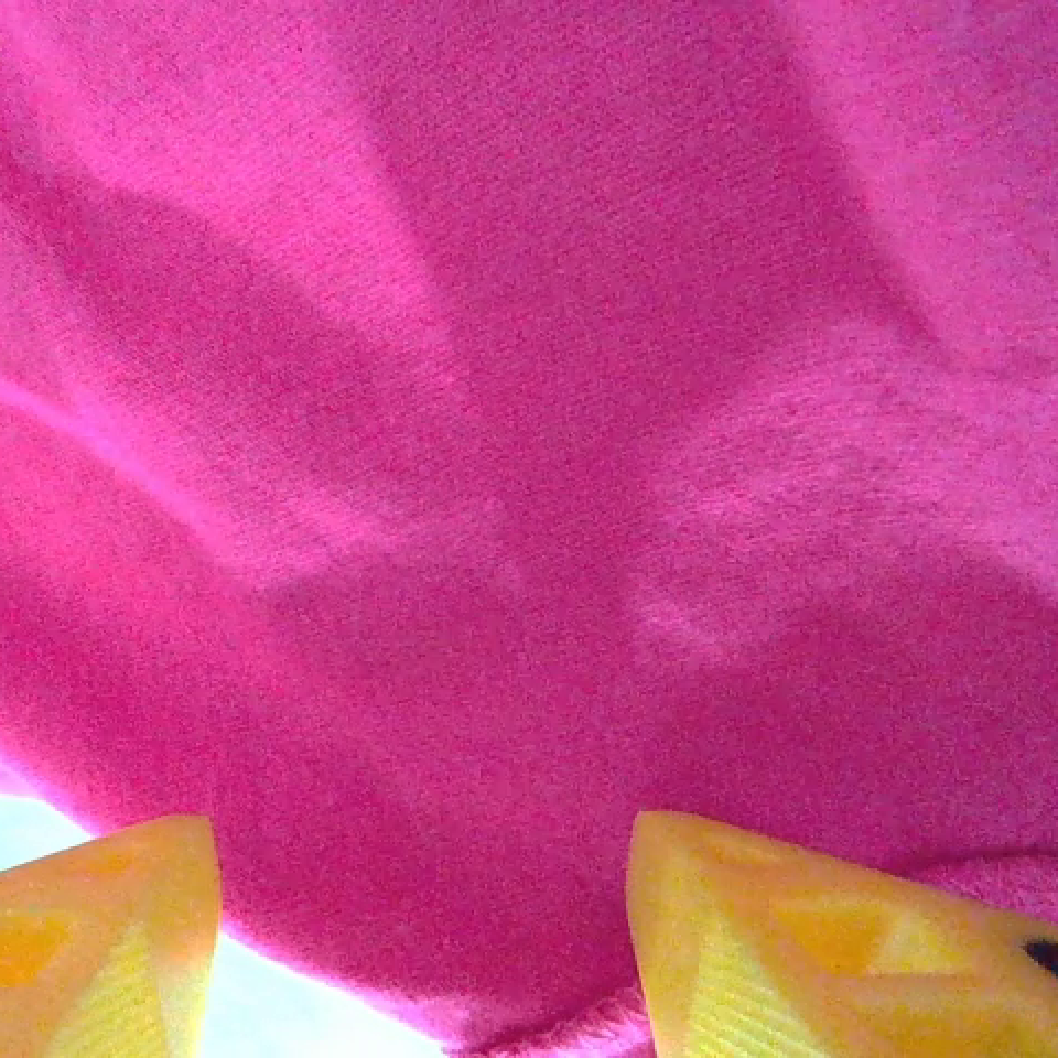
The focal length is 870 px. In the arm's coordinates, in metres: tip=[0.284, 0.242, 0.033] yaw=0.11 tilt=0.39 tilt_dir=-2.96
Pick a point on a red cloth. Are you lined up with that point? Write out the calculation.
Red cloth: at (419, 441)
Going straight down, the gripper lands at: (448, 801)
Error right in the image ~ -0.005 m
Error up in the image ~ 0.042 m
Image right, in the arm's axes = (cos(yaw), sin(yaw)) = (cos(0.11), sin(0.11)) = (0.994, 0.110)
Image up, in the arm's axes = (-sin(yaw), cos(yaw)) = (-0.110, 0.994)
Move = error right * image right + error up * image up = -0.005 * (0.994, 0.110) + 0.042 * (-0.110, 0.994) = (-0.010, 0.041) m
Goal = tip + move = (0.284, 0.242) + (-0.010, 0.041) = (0.274, 0.283) m
Distance to move = sqrt((-0.010)**2 + 0.041**2) = 0.042 m
Lined up (within 0.02 m)? 0.042 >= 0.02, so no
